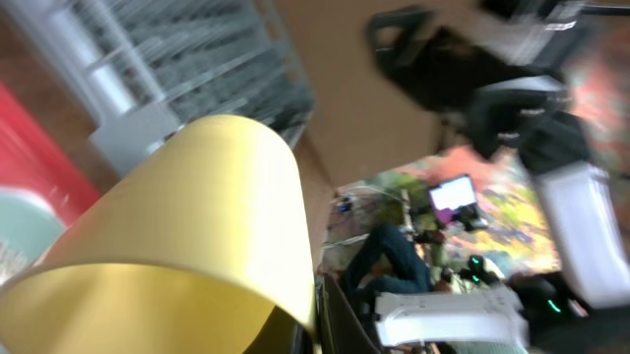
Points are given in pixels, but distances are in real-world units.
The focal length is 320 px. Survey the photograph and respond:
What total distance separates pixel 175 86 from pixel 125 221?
439mm

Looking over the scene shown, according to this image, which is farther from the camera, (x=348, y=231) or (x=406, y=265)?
(x=348, y=231)

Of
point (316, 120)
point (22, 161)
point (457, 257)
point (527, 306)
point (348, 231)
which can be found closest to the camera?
point (22, 161)

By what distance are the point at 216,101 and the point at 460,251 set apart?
2.15 m

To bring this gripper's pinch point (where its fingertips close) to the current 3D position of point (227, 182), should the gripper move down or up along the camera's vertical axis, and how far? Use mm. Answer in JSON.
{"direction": "up", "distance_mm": 33}

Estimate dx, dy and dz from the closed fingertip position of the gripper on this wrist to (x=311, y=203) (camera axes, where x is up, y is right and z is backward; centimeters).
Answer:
(-2.8, -1.0, -69.9)

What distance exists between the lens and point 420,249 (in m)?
2.02

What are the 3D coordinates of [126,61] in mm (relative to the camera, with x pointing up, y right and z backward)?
(107, -174, -291)

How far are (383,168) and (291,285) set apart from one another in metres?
0.91

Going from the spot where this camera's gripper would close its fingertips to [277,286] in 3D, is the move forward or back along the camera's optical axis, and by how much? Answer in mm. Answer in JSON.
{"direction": "back", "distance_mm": 35}

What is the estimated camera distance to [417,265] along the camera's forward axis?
1.72m

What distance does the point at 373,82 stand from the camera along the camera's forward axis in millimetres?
823

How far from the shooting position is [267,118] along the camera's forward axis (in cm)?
61.2

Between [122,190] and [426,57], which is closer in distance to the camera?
[122,190]

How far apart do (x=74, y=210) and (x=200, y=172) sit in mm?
291

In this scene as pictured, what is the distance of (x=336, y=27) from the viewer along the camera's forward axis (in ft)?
2.52

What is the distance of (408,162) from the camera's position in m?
0.93

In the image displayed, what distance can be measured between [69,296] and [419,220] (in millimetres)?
2411

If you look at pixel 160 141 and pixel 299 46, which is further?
pixel 299 46

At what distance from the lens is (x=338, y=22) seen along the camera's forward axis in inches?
29.97

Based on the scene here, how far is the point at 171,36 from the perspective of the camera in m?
0.46

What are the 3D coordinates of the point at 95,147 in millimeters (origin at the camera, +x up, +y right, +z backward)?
(33, -231, -332)

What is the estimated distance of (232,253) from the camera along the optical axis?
0.06 meters

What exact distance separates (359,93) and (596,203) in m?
0.61

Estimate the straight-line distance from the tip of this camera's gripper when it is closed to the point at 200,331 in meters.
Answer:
0.04

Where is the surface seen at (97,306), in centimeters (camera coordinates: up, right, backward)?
(-3.8, -6.4, -9.3)

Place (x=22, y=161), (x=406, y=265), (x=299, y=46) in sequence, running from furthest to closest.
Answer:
1. (x=406, y=265)
2. (x=299, y=46)
3. (x=22, y=161)
